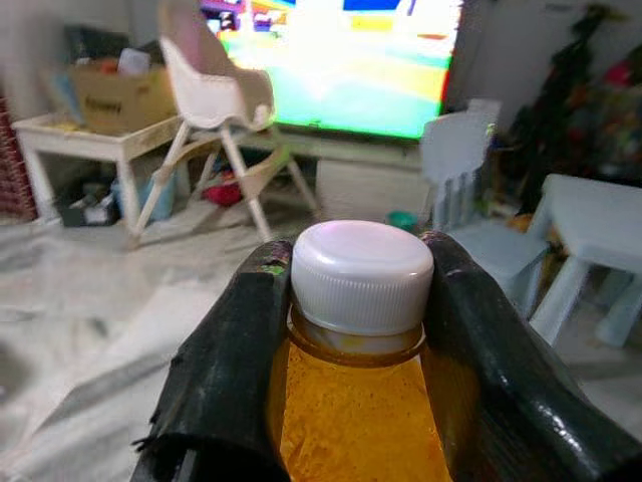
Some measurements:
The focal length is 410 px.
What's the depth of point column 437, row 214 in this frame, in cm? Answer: 116.7 cm
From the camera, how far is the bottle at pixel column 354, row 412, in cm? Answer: 8.3 cm
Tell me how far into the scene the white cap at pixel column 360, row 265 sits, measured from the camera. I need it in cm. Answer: 7.4 cm
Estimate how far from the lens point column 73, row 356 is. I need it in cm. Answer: 109.4 cm
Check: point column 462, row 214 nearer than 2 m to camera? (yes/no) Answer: Yes
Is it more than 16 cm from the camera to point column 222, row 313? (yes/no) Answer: No
